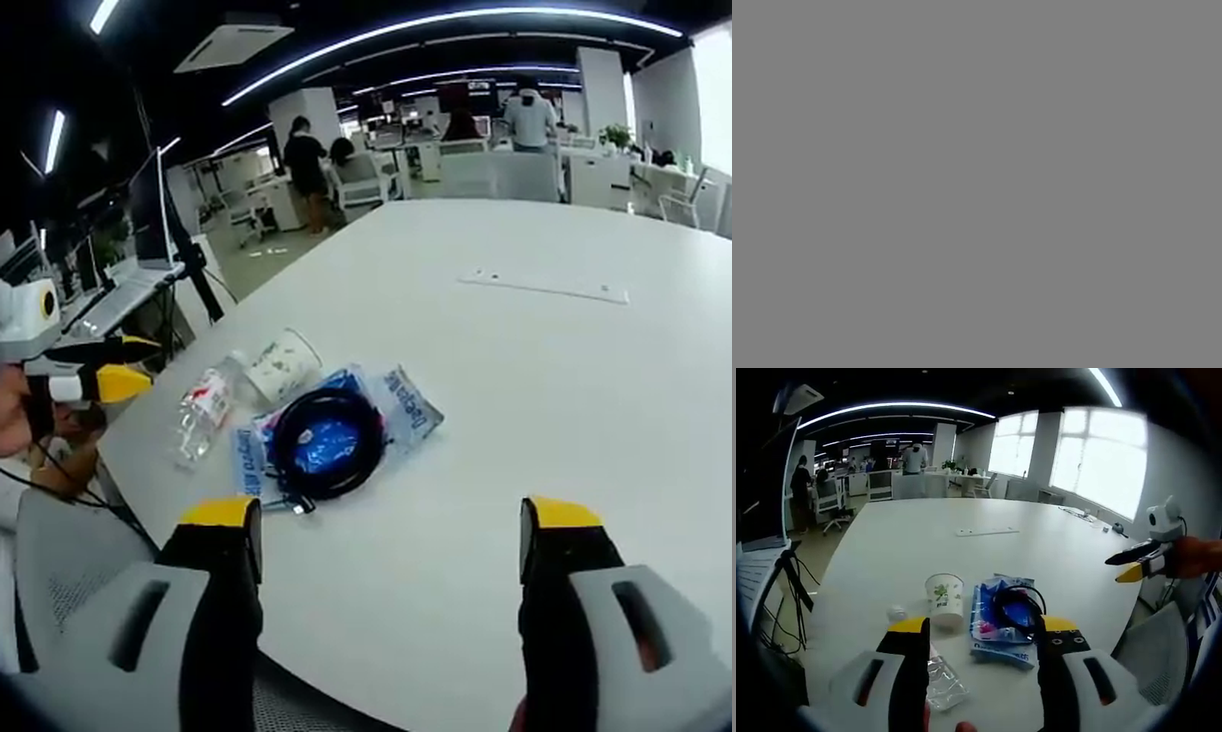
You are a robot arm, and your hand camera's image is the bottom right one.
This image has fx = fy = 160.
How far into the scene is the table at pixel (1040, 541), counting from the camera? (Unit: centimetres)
The camera is 64.5 centimetres from the table at pixel (1040, 541).
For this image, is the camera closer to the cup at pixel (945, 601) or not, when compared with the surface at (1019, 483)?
yes
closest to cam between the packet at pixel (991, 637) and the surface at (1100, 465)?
The packet at pixel (991, 637) is closer to the camera.
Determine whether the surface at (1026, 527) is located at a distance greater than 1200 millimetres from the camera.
no
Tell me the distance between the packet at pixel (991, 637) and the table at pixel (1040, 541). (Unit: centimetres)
~50.8 centimetres
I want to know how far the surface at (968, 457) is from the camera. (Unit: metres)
Somewhere near 5.546 metres.
